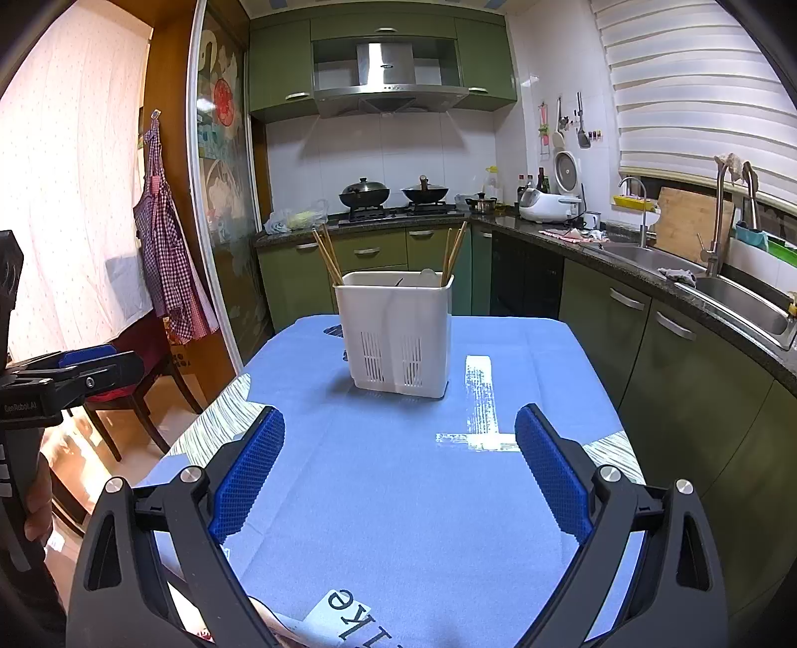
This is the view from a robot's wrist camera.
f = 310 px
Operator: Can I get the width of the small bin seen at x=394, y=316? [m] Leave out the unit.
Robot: 0.136
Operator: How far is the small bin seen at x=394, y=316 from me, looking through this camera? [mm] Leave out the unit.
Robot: 358
